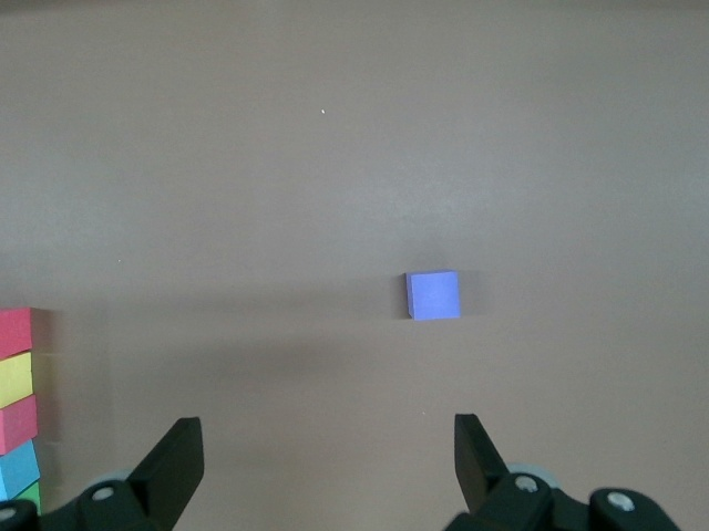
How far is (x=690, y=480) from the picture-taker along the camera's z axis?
627mm

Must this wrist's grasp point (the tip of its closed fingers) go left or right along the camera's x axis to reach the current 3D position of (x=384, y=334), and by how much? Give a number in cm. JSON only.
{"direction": "right", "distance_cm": 5.1}

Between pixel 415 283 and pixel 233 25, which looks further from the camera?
pixel 233 25

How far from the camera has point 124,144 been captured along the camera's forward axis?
0.596 m

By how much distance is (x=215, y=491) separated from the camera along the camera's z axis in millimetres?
623

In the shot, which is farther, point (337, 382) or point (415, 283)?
point (337, 382)

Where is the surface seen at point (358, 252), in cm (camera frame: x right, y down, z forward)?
(0.2, -2.1, 60.7)

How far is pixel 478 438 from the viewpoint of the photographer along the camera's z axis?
0.424ft

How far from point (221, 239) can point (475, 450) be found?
53.9 cm

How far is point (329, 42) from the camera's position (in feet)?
1.943

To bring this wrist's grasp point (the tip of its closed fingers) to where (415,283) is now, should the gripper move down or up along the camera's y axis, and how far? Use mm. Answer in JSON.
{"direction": "up", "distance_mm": 39}

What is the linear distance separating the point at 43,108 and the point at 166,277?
0.290m

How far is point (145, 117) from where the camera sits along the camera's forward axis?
1.951 ft

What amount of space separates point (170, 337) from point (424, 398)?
376mm

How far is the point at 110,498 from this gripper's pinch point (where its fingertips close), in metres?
0.079

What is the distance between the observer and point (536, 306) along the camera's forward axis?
2.014 feet

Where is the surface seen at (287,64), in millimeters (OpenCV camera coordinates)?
(-97, -282, 593)

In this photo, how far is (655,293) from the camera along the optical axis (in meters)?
0.614

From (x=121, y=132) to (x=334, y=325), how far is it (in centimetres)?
40.4

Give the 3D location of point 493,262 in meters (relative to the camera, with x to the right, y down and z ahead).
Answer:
(0.194, -0.006, 0.610)

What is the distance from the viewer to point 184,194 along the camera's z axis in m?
0.600

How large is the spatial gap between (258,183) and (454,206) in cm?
27.8

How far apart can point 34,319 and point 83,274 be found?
0.097m

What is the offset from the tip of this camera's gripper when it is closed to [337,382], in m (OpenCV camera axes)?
(-0.018, 0.106, 0.453)
